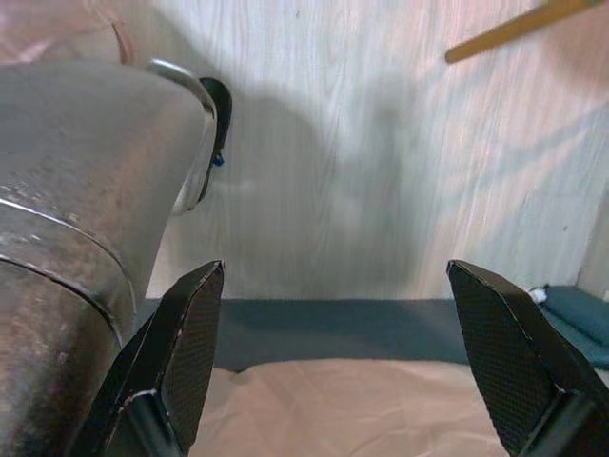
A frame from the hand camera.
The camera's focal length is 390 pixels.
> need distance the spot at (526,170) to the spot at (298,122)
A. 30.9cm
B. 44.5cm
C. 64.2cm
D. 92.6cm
B. 44.5cm
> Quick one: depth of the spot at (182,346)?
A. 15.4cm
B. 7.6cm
B. 7.6cm
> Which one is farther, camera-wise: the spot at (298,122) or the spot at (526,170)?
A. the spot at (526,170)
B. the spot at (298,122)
A. the spot at (526,170)
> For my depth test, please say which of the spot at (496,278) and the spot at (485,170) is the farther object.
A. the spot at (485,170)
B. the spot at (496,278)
A. the spot at (485,170)
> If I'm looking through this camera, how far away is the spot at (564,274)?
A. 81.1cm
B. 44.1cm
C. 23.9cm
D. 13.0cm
A. 81.1cm
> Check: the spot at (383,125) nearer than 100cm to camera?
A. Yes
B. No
A. Yes
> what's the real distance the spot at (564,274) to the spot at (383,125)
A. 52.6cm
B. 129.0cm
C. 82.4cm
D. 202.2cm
A. 52.6cm
